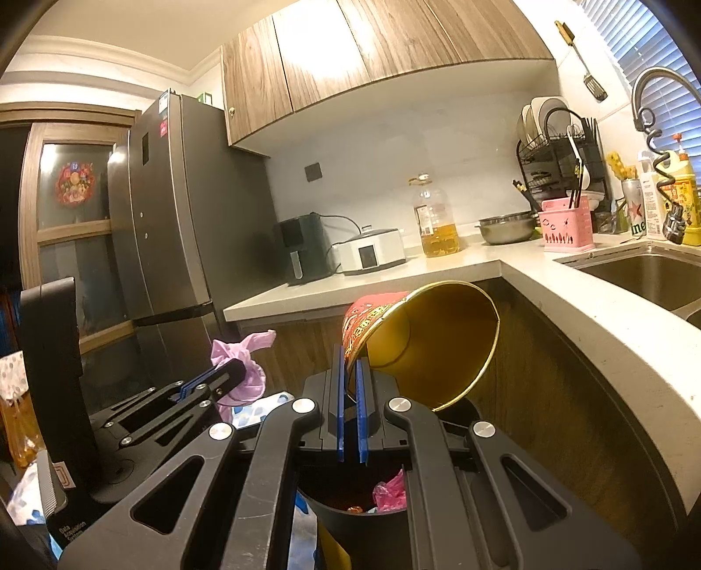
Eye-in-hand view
[INFO] viewer distance to the spot at (365, 109) (meters): 1.073
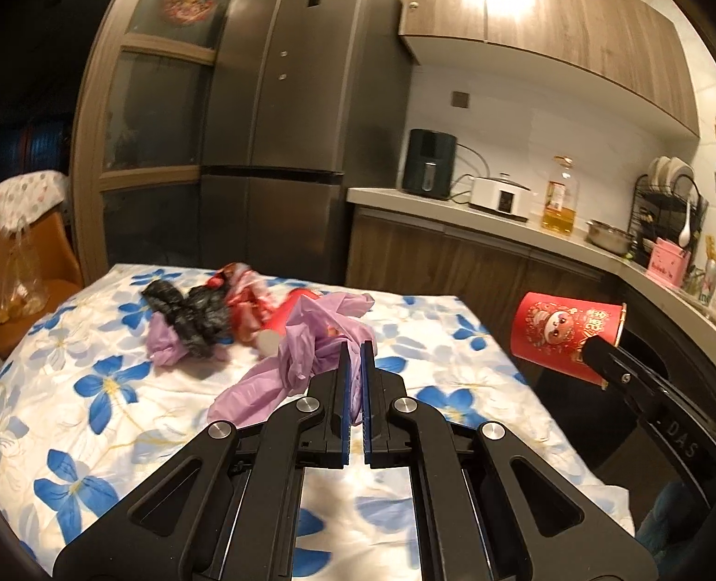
[INFO] viewer distance to the spot at (347, 96) (meters): 0.725
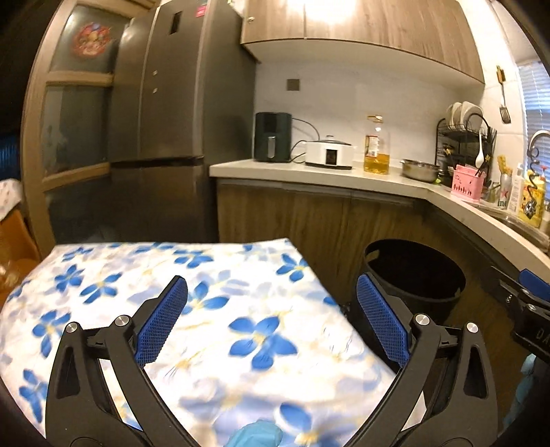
[INFO] viewer distance to the spot at (338, 124) (meters): 1.223
